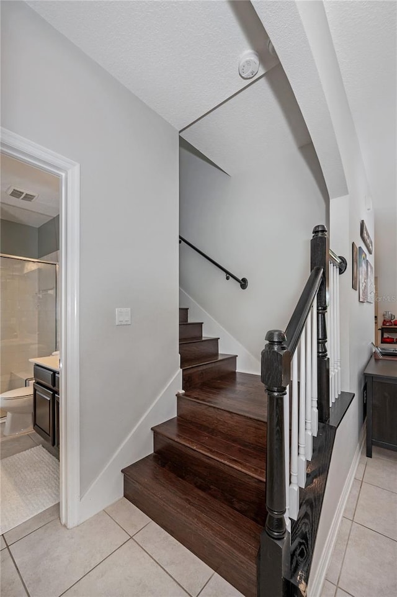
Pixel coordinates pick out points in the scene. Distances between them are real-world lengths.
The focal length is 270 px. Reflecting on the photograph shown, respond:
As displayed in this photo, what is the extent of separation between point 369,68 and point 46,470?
3.65 m

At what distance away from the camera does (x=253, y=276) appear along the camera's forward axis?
2.96 metres

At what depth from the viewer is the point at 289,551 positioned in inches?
41.0

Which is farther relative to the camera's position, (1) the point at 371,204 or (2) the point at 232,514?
(1) the point at 371,204

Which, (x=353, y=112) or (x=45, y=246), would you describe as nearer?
(x=353, y=112)

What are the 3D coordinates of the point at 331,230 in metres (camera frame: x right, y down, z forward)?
(1.03, -0.53, 2.10)

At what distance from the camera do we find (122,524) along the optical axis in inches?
59.9

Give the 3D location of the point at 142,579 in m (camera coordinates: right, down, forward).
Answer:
(-0.25, 1.26, 1.21)

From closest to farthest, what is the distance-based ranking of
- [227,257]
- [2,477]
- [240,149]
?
[2,477], [240,149], [227,257]

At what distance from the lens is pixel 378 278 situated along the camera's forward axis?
6.50 meters

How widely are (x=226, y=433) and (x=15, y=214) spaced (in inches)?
145

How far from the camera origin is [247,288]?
3002 mm

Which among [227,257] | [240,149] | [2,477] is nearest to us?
[2,477]

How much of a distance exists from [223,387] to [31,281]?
9.75 feet

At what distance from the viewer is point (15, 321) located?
353 centimetres

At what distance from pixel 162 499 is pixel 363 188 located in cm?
338

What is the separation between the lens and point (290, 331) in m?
1.09

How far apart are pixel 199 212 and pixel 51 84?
216 centimetres

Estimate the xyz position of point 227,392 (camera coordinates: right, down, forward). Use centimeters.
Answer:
(24, 77, 223)

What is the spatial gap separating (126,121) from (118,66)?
0.29m

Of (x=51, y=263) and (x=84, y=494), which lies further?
(x=51, y=263)

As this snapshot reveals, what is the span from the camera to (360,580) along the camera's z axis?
1.29 m

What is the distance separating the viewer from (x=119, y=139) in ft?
5.91
